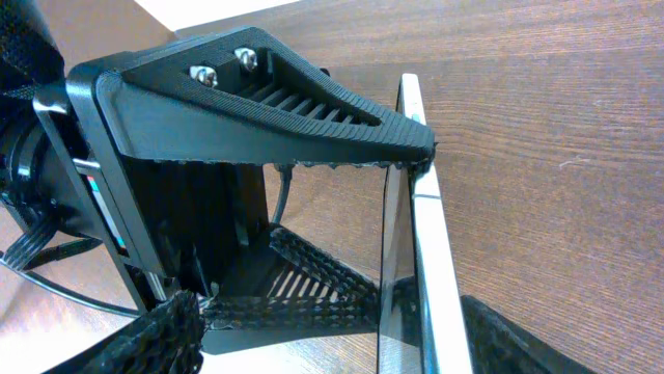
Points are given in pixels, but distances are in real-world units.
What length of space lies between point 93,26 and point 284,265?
0.856 meters

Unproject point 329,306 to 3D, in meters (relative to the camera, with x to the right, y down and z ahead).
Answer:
(0.000, 0.049, 0.136)

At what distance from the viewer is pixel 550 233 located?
241 mm

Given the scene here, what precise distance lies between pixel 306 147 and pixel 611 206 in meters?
0.246

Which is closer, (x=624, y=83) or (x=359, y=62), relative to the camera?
(x=624, y=83)

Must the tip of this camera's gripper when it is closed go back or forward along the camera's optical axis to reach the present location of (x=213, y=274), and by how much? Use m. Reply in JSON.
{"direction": "forward", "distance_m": 0.048}

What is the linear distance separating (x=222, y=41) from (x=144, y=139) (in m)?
0.040

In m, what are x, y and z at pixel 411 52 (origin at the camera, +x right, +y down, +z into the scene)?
(0.096, -0.155, 0.391)

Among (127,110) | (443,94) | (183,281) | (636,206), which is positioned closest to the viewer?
(127,110)

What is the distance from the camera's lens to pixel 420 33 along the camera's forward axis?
15.55 inches

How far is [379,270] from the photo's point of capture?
29.9cm

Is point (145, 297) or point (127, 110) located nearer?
point (127, 110)

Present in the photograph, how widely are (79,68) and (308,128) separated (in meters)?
0.056

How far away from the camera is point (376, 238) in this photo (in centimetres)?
31.5

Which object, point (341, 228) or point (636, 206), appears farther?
point (341, 228)

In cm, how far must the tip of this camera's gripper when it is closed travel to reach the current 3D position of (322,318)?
4.1

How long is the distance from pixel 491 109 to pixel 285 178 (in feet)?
0.752

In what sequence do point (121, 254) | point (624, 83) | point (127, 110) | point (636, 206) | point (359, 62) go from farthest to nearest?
point (359, 62)
point (624, 83)
point (636, 206)
point (121, 254)
point (127, 110)

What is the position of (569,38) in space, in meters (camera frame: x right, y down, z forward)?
(0.211, -0.129, 0.294)

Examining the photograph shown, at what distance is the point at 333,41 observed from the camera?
0.485 meters

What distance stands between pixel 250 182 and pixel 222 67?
6.6 centimetres

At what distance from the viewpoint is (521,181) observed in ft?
0.873

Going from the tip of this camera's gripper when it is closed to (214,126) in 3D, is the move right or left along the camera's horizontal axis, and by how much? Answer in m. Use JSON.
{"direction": "left", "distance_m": 0.027}

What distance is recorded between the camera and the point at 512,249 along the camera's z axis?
0.819 ft

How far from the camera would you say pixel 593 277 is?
21.7cm

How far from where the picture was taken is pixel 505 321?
7.5 centimetres

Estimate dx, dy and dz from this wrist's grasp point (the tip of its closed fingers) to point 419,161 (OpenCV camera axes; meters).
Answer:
(0.024, -0.041, -0.006)
